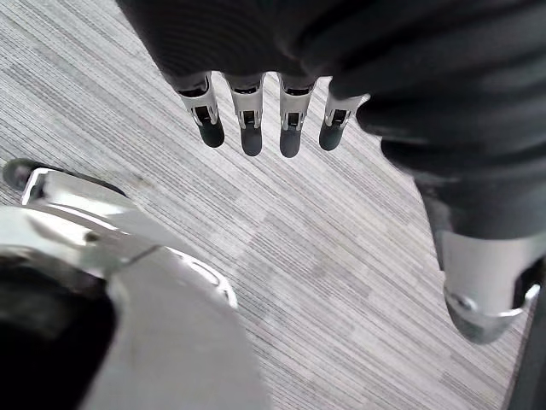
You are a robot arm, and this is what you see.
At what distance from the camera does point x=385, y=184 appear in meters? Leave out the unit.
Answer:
0.715
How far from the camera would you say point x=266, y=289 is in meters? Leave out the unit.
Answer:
0.570
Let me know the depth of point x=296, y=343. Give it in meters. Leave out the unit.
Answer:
0.579
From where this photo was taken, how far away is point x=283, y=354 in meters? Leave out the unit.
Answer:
0.567
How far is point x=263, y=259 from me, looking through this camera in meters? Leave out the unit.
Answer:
0.574
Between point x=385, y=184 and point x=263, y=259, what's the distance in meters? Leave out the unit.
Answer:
0.401
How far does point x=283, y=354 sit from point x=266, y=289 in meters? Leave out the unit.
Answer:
0.145
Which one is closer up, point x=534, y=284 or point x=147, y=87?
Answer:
point x=534, y=284
